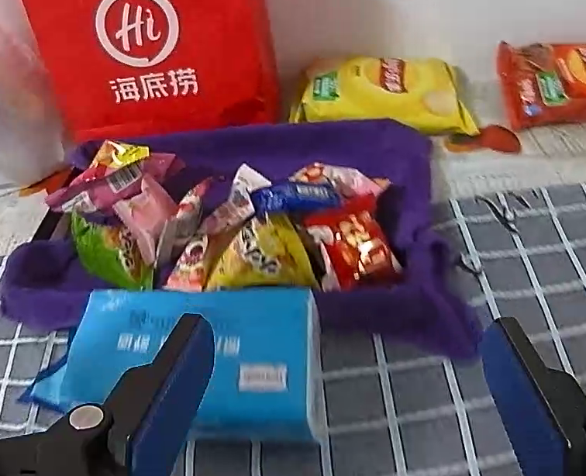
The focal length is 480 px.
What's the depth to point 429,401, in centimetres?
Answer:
28.1 centimetres.
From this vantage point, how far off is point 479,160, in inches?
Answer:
17.3 inches.
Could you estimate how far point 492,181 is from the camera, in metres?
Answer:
0.415 metres.
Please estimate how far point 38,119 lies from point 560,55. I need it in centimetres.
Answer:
60.7 centimetres.
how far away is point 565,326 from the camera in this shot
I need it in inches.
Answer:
11.6 inches.
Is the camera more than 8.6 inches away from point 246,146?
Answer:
Yes.
